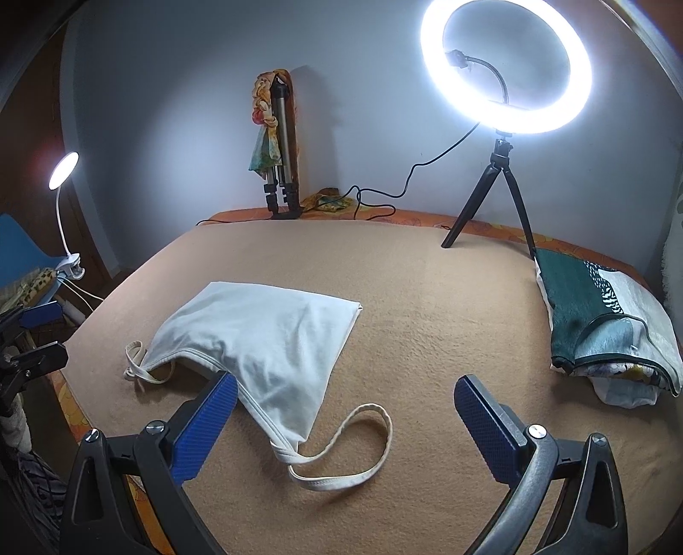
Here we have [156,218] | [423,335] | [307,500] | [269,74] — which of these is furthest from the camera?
[156,218]

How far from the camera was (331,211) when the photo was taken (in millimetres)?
566

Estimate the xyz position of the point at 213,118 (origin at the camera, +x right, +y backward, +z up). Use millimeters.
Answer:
(-344, -518, 470)

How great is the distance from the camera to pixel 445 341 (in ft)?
0.875

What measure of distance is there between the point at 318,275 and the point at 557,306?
315mm

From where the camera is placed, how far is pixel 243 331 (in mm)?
245

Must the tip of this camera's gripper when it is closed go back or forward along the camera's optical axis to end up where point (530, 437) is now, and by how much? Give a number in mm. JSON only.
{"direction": "back", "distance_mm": 72}

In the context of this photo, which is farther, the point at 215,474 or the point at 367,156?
the point at 367,156

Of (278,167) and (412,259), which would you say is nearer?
(412,259)

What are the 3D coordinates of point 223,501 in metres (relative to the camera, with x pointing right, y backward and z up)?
(-0.096, -0.146, -0.166)

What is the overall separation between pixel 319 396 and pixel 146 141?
1.003 metres

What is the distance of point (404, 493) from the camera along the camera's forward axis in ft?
0.510

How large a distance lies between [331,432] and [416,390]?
86mm

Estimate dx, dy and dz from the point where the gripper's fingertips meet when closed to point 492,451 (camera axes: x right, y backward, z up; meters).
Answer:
(0.049, 0.063, -0.016)

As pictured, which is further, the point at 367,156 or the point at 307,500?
the point at 367,156

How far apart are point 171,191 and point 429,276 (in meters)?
0.880

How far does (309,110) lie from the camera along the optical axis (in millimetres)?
463

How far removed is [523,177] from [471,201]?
186mm

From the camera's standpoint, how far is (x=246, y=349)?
0.745 feet

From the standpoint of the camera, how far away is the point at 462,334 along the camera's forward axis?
27.2cm

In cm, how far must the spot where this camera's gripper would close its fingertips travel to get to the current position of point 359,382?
11.9

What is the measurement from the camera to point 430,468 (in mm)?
169

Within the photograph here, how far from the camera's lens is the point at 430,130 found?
0.424 m

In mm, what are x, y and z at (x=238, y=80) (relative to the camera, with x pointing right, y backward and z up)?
(-252, -435, 516)

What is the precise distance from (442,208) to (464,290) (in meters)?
0.274

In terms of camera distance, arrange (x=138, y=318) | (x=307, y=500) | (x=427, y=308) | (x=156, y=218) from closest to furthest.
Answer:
(x=307, y=500), (x=427, y=308), (x=138, y=318), (x=156, y=218)

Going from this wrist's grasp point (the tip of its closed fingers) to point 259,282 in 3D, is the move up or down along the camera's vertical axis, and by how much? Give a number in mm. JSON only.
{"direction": "up", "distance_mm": 55}
